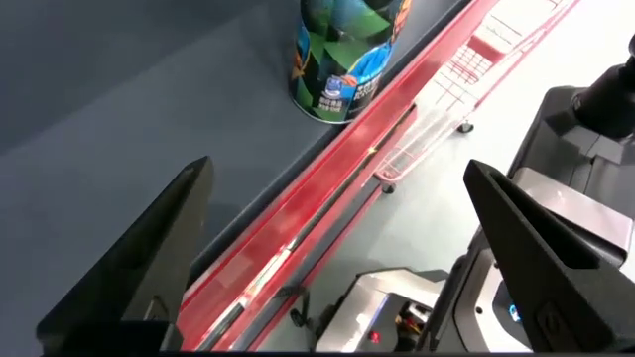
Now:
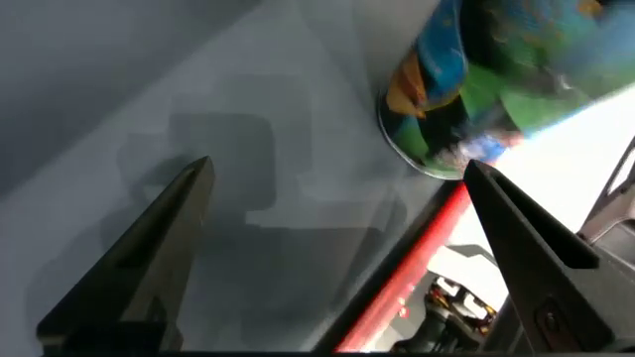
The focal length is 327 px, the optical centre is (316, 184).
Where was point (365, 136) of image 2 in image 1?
[283, 100]
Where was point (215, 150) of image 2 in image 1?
[185, 106]
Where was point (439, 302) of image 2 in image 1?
[412, 330]
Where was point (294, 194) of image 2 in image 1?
[235, 131]
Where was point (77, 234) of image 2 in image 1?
[92, 151]
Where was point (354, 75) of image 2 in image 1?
[278, 67]
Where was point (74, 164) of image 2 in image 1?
[92, 112]
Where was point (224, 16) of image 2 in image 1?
[195, 34]
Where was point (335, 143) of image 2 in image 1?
[264, 104]
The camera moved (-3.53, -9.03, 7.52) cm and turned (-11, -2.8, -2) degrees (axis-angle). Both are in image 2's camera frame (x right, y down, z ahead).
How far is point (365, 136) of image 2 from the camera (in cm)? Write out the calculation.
Match in image 1: (283, 100)
Lens distortion: small
Corrected for the turn = (283, 100) rotated by (11, 2.8, 2) degrees = (302, 28)
Disparity in y = 28 - 136 = -108 px
Pixels from centre = 28 - 184 = -156 px
Depth = (focal length * move down - pixels from centre * move ahead) / disparity = (327 * (-9.03) - (-156) * 7.52) / (-108) = (-2952.81 - (-1173.12)) / (-108) = -1779.69 / (-108) = 16.5 cm
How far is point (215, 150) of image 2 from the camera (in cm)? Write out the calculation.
Match in image 1: (185, 106)
Lens distortion: small
Corrected for the turn = (185, 106) rotated by (11, 2.8, 2) degrees = (199, 33)
Disparity in y = 33 - 150 = -117 px
Pixels from centre = 33 - 184 = -151 px
Depth = (focal length * move down - pixels from centre * move ahead) / disparity = (327 * (-9.03) - (-151) * 7.52) / (-117) = (-2952.81 - (-1135.52)) / (-117) = -1817.29 / (-117) = 15.5 cm
